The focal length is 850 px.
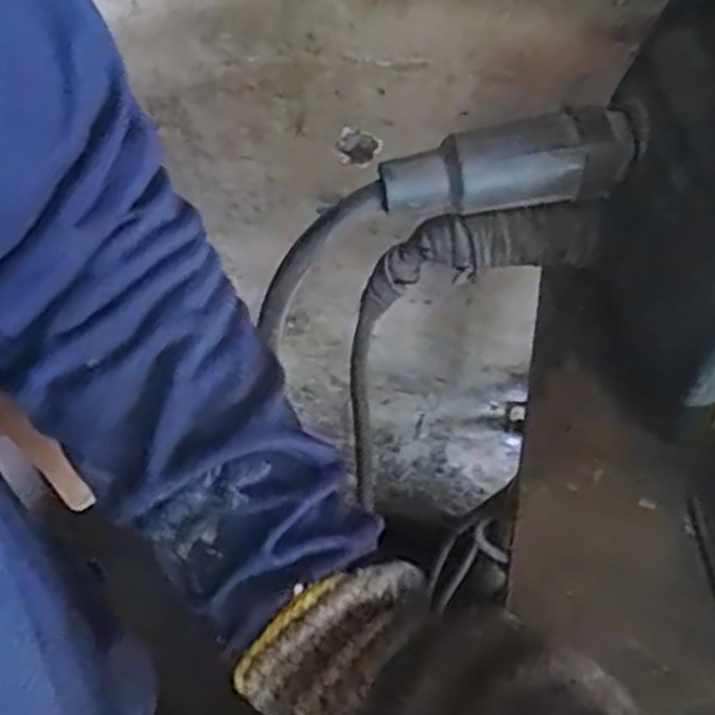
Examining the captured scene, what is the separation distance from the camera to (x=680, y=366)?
0.379 meters

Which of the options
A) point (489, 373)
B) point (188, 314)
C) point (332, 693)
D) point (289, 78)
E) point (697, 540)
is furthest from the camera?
point (489, 373)

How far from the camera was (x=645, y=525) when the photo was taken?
14.93 inches

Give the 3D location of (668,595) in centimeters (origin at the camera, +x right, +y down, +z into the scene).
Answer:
(13.2, 10.1, 36.7)

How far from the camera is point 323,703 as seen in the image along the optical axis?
0.273 m

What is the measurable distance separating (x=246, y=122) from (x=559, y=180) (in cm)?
37.4

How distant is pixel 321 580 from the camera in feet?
0.935

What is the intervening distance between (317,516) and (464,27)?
1.267 feet

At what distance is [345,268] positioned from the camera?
79.7cm

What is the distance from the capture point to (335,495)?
310mm

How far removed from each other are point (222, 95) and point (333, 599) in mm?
465

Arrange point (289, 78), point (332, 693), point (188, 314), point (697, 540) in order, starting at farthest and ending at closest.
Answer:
point (289, 78)
point (697, 540)
point (188, 314)
point (332, 693)

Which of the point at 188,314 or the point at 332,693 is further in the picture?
the point at 188,314

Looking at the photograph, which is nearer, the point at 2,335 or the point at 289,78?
the point at 2,335

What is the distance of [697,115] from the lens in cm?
32.2

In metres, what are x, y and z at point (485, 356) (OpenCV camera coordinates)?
(0.128, -0.002, 0.850)

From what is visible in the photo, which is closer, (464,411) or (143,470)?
(143,470)

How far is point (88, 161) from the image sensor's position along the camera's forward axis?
0.281 m

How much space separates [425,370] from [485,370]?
0.066m

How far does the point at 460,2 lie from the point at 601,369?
0.907 ft

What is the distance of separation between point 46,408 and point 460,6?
1.277 feet

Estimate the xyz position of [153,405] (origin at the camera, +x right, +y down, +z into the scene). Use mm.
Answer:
(-72, 17, 300)

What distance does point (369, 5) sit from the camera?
55.9 centimetres
